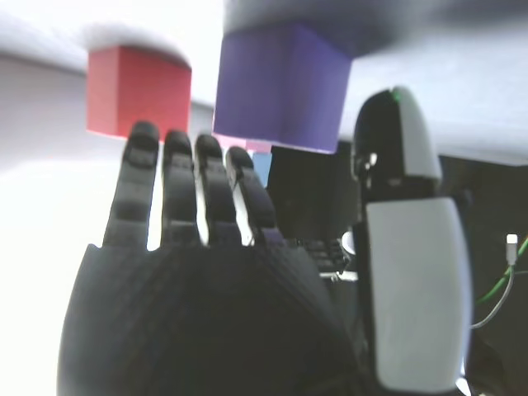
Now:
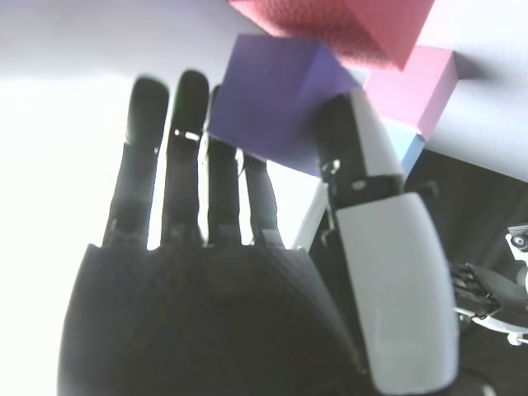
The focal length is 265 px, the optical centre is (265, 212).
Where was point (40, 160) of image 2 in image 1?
[6, 229]
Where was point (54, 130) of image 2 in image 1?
[12, 208]
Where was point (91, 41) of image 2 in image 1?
[22, 145]
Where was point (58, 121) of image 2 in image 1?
[13, 201]
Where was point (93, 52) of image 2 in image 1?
[25, 151]
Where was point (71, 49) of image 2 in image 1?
[10, 155]
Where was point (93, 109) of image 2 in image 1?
[35, 187]
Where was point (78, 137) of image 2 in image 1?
[29, 207]
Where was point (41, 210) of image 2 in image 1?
[15, 262]
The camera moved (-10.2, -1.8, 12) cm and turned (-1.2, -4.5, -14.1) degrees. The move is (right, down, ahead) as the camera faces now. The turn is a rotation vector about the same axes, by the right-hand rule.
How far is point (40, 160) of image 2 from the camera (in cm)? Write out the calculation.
Match in image 1: (6, 229)
Lens distortion: too large to triangulate
Depth ≈ 20.2 cm
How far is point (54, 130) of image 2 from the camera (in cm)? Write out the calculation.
Match in image 1: (12, 208)
Lens distortion: too large to triangulate
Depth ≈ 20.2 cm
